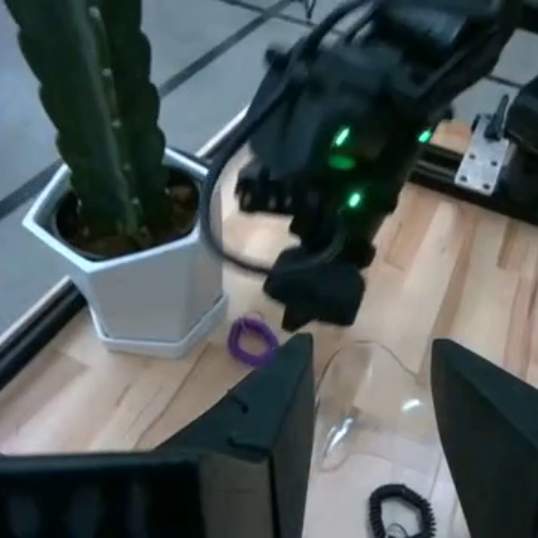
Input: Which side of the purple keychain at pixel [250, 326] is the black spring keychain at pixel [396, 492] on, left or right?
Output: Right.
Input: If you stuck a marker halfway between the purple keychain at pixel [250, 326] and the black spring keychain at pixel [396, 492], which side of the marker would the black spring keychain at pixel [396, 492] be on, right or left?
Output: Right.
